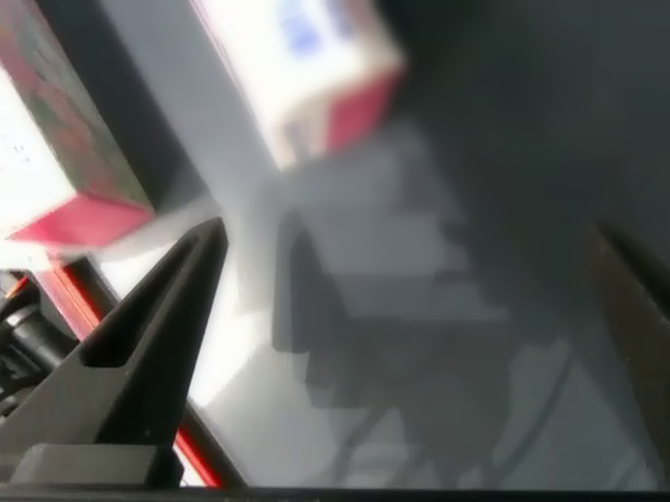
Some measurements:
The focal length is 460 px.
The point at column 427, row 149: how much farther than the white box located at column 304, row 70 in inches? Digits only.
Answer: 2.5
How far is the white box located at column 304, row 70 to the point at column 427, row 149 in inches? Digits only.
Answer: 3.1
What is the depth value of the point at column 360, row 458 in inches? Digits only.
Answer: 6.8
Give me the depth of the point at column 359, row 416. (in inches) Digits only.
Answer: 6.9
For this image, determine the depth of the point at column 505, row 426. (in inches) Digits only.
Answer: 7.0
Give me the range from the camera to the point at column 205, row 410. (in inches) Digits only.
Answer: 7.0
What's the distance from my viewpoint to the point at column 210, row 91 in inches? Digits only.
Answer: 7.2
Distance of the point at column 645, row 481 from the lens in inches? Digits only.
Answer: 7.1
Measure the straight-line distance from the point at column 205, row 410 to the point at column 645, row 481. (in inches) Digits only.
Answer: 7.1
